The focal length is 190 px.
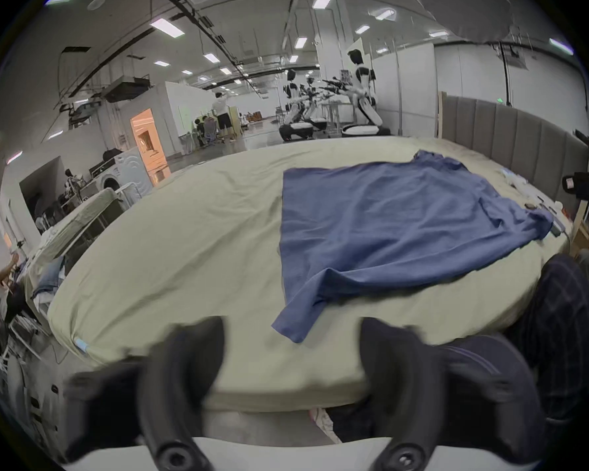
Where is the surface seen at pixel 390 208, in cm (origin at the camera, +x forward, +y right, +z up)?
(31.7, 17.7, 5.0)

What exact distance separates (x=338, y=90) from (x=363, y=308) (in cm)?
299.0

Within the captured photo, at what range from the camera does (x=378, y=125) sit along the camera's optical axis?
7.586 ft

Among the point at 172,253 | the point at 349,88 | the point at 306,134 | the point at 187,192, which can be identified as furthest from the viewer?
the point at 306,134

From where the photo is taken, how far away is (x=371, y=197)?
1.181 ft

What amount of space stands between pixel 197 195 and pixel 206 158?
4.511 m

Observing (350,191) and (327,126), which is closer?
(350,191)

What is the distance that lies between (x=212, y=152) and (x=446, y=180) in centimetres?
562.8

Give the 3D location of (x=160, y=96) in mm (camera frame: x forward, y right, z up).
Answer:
(4288, -4734, 5000)

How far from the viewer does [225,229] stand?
0.349 m

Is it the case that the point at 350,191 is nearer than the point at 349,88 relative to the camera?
Yes

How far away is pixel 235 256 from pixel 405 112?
386.1cm

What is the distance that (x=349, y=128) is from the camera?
7.945 feet

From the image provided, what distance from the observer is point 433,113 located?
1.902 m

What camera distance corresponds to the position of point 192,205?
1.592 ft

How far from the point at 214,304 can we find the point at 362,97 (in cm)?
291.2

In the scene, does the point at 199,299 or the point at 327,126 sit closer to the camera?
the point at 199,299

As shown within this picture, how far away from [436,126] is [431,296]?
10.375ft

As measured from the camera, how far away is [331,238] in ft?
0.913

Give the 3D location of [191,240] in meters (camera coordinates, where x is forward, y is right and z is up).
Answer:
(0.337, -0.204, -0.010)

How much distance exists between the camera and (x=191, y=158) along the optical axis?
4.834 metres

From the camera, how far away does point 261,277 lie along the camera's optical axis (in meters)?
0.248

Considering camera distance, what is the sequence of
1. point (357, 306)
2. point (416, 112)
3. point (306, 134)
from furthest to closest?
point (306, 134) > point (416, 112) > point (357, 306)
